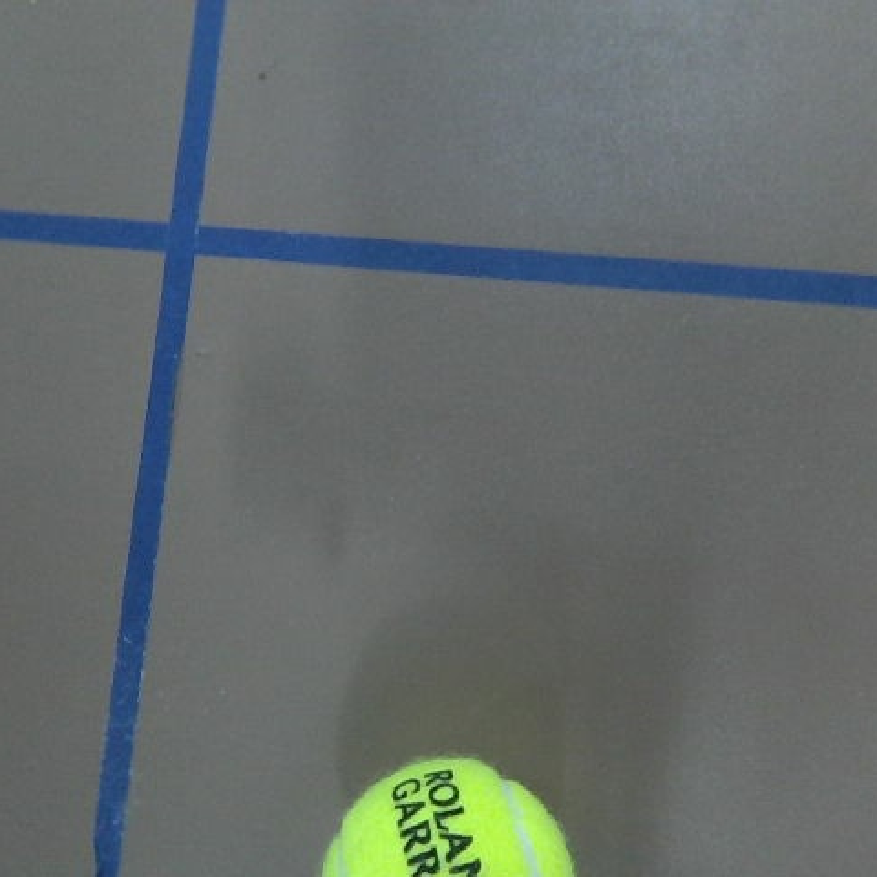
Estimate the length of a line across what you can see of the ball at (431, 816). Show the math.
True span ≈ 5.6 cm
Endpoints: (346, 816), (550, 816)
Span in pixels = 550 - 346 = 204 px
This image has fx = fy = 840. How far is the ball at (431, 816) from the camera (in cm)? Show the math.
Depth = focal length · true span / span in pixels = 840 · 5.6 / 204 = 23.1 cm
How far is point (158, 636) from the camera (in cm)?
27.8
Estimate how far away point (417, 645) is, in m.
0.270
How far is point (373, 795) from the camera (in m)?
0.232
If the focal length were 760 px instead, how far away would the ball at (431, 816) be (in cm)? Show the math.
Depth = focal length · true span / span in pixels = 760 · 5.6 / 204 = 20.9 cm
